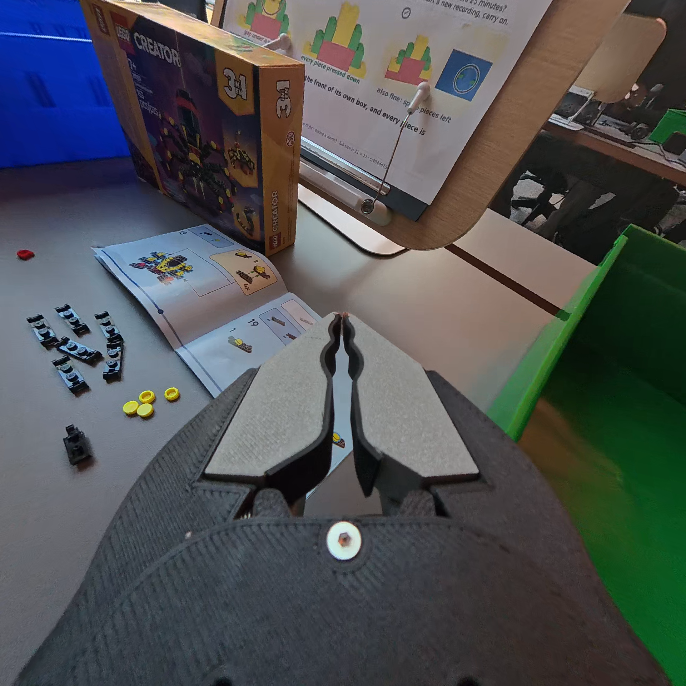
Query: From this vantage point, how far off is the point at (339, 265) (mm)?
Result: approx. 298 mm
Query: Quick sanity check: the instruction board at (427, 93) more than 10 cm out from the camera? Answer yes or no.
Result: yes
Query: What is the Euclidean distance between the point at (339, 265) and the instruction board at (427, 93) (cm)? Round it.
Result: approx. 15 cm
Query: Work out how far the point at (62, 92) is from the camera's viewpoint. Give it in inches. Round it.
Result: approx. 11 in
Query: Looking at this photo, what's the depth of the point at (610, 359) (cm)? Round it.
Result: approx. 28 cm
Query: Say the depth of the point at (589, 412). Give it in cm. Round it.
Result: approx. 23 cm
